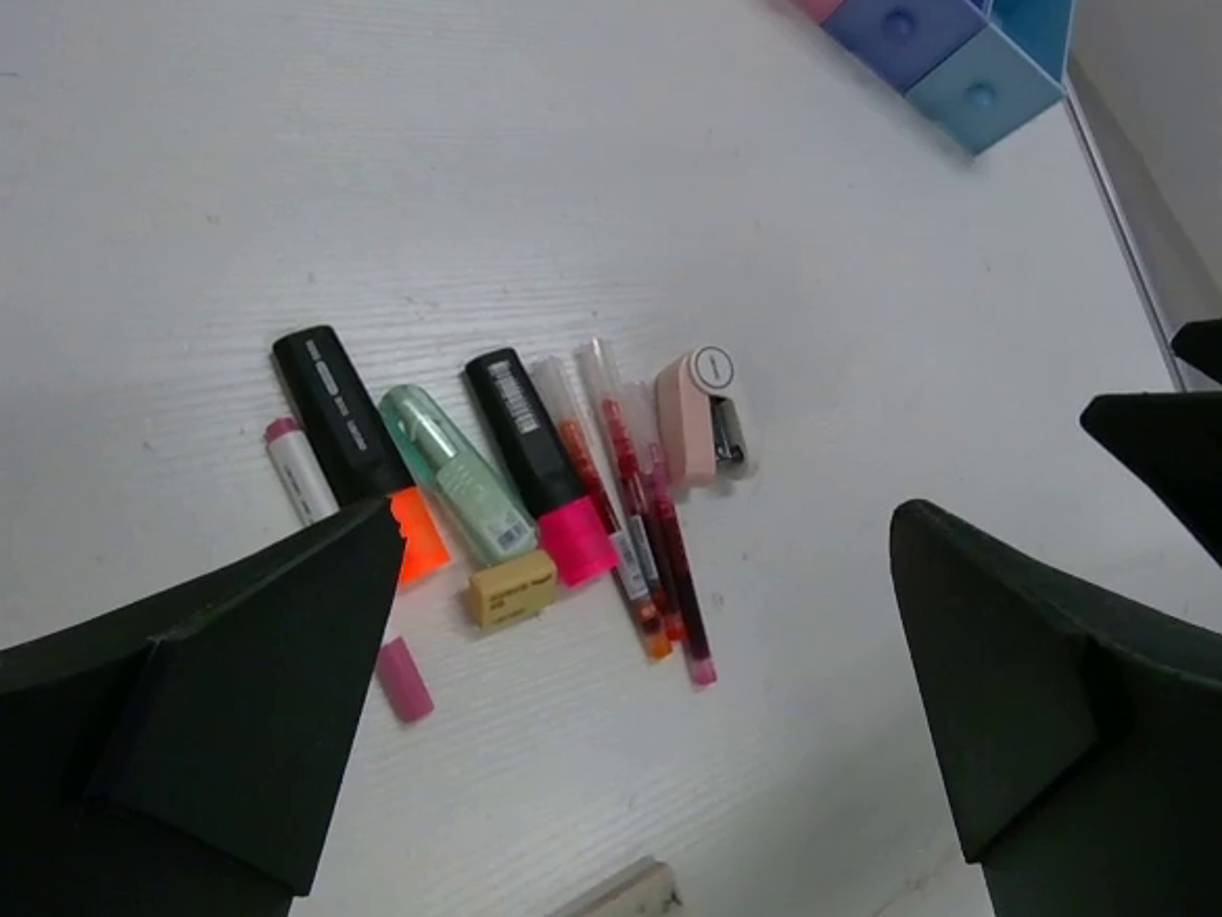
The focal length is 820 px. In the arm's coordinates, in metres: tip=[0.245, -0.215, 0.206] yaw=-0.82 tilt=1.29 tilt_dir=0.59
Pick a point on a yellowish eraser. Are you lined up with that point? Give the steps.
Yellowish eraser: at (517, 588)
Where the gripper would land if it went straight down: (409, 630)
Gap right in the picture ≈ 0.036 m
Gap up in the picture ≈ 0.016 m
Picture right, in the arm's axes = (cos(yaw), sin(yaw)) = (cos(-0.82), sin(-0.82)) = (0.682, -0.731)
Picture up, in the arm's axes = (-sin(yaw), cos(yaw)) = (0.731, 0.682)
Move = gap right · picture right + gap up · picture up = 0.036 · (0.682, -0.731) + 0.016 · (0.731, 0.682) = (0.036, -0.015) m
Target = tip + move = (0.245, -0.215) + (0.036, -0.015) = (0.281, -0.230) m
Distance to move = √(0.036² + (-0.015)²) = 0.039 m
Lined up (within 0.02 m)? 0.039 ≥ 0.02, so no
